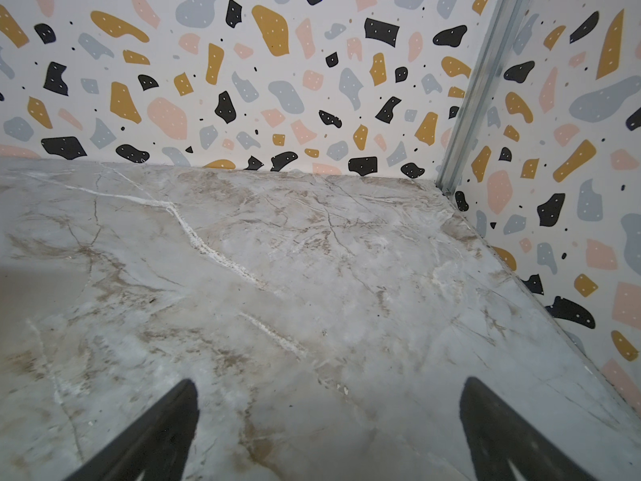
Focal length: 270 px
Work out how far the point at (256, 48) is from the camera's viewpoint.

Close to 40.0cm.

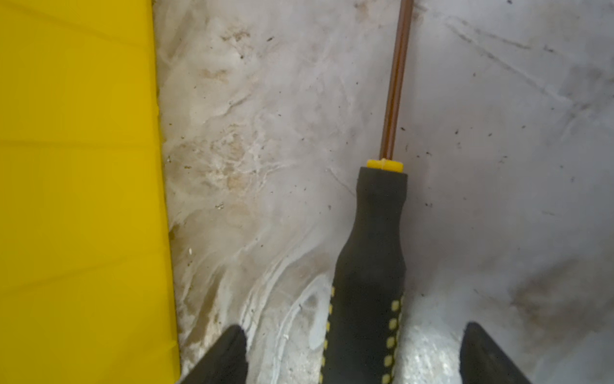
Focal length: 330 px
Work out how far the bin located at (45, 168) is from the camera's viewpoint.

Close to 13.1cm.

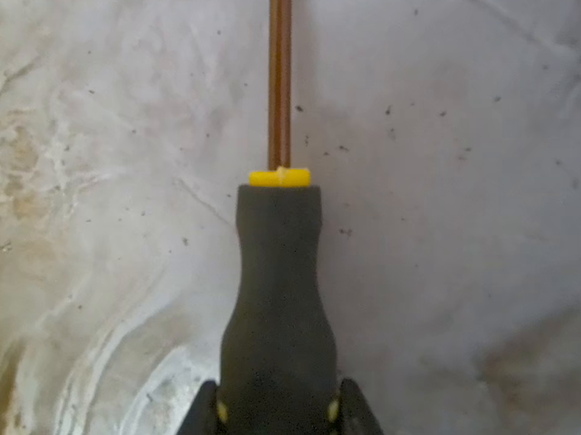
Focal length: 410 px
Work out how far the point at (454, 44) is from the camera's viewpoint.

Close to 8.6cm.

